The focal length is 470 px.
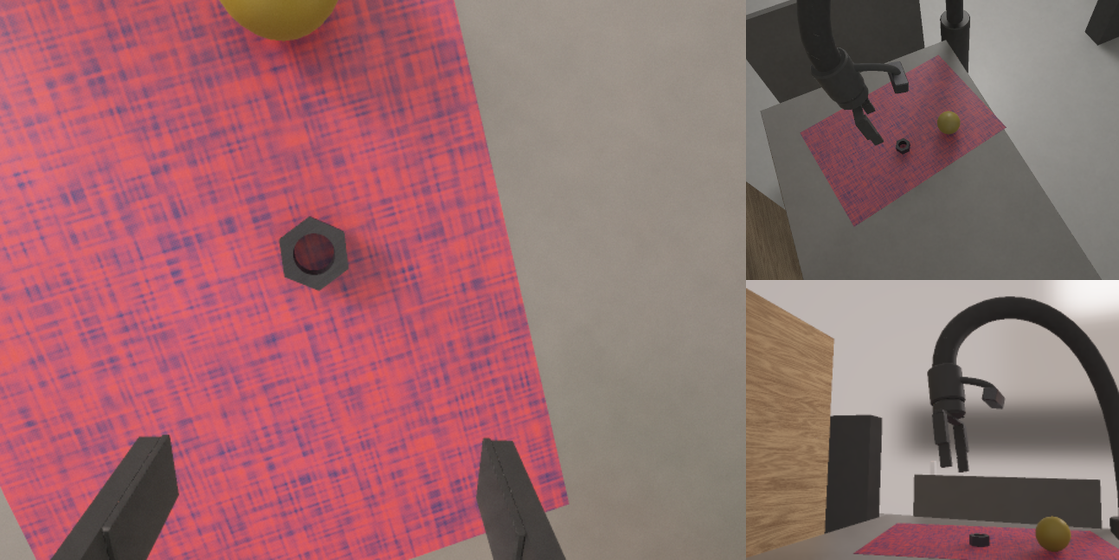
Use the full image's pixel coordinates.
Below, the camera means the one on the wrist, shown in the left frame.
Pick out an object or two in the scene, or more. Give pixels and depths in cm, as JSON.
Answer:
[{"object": "nut", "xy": [313, 275], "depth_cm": 23.2}]

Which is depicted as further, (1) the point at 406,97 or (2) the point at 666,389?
(2) the point at 666,389

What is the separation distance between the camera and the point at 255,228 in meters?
0.242

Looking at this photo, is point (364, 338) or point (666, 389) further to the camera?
point (666, 389)

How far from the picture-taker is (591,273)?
0.270 m

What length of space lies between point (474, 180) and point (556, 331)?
0.328ft

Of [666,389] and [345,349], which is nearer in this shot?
[345,349]

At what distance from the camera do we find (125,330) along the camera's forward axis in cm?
24.1

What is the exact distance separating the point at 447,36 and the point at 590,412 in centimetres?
22.8

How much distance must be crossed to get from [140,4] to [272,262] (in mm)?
135

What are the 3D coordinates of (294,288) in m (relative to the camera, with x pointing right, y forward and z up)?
(-0.042, 0.249, -0.004)

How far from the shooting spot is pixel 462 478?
27.9 cm

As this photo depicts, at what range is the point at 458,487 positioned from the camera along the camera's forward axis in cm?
28.0

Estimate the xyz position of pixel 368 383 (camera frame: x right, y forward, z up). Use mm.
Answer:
(-3, 263, -58)

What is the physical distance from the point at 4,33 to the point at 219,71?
0.097m

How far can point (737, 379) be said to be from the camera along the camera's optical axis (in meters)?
0.293

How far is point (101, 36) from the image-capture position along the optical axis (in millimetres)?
219

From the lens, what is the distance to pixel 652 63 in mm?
255
